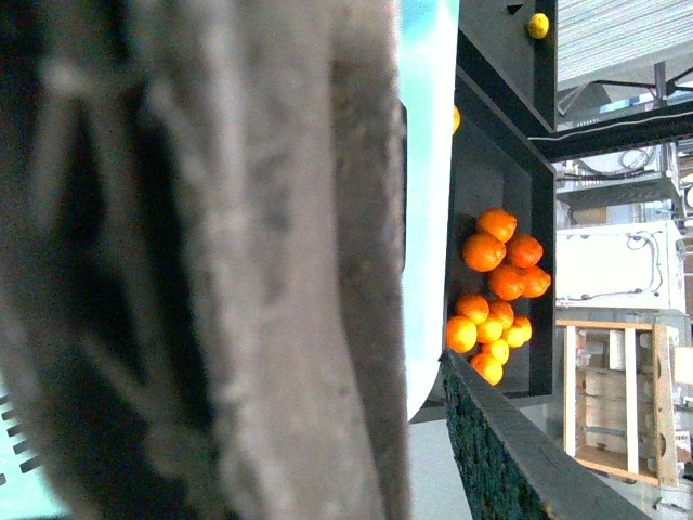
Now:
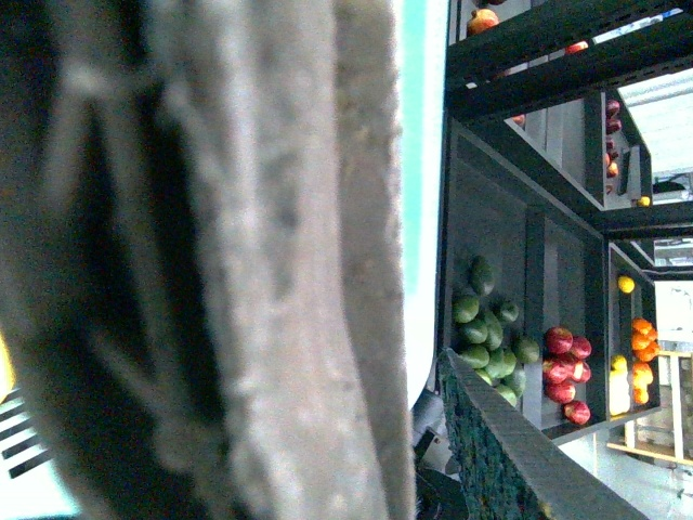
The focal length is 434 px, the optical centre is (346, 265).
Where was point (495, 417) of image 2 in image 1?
on the gripper
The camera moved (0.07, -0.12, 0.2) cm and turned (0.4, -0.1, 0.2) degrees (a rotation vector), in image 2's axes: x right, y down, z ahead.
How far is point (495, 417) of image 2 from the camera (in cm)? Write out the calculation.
Same point in image 1: it moves with the camera, so can't triangulate
Depth by eye: about 7.8 cm
